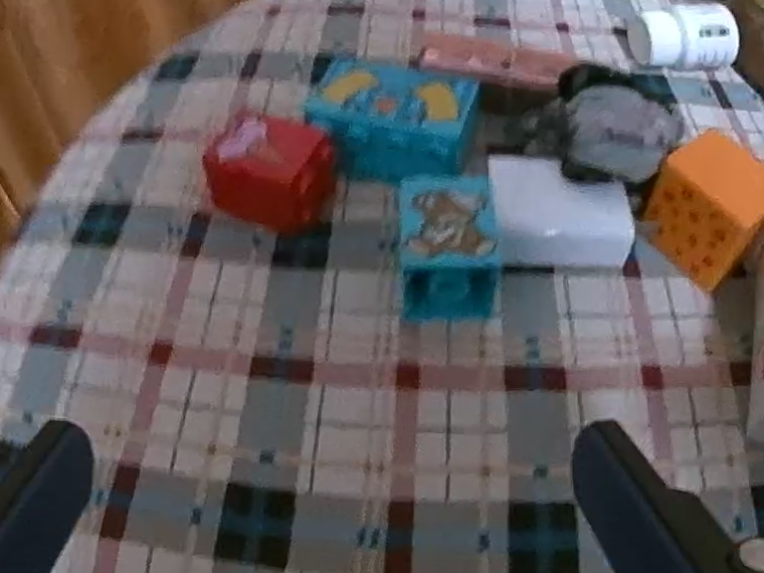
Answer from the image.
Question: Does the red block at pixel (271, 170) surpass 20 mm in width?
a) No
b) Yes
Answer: b

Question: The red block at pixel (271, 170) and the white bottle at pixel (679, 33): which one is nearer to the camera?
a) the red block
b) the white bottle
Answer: a

